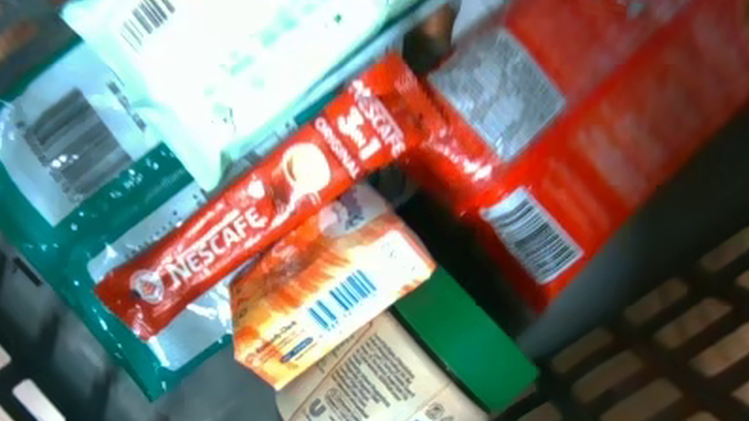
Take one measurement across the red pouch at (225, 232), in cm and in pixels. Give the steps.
Real size: about 15.2 cm
Endpoints: (116, 315), (421, 86)
Size in pixels = sqrt((421 - 116)^2 + (315 - 86)^2) = 381 px
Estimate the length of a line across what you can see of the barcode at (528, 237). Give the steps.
Real size: about 2.0 cm
Endpoints: (512, 252), (552, 217)
Size in pixels = sqrt((552 - 512)^2 + (252 - 217)^2) = 53 px
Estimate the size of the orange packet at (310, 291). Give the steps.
Real size: about 7.3 cm
Endpoints: (234, 349), (403, 222)
Size in pixels = sqrt((403 - 234)^2 + (349 - 222)^2) = 211 px
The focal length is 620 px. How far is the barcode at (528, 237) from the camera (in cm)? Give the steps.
Depth = focal length * real size / size in pixels = 620 * 2.0 / 53 = 23.4 cm
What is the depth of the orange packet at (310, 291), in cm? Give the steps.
Depth = focal length * real size / size in pixels = 620 * 7.3 / 211 = 21.5 cm
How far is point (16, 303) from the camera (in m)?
0.265
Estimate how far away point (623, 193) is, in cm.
23.2
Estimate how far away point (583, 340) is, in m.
0.254
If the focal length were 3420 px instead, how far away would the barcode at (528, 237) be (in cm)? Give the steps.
Depth = focal length * real size / size in pixels = 3420 * 2.0 / 53 = 129.1 cm
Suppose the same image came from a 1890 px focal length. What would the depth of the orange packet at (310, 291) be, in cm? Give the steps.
Depth = focal length * real size / size in pixels = 1890 * 7.3 / 211 = 65.4 cm
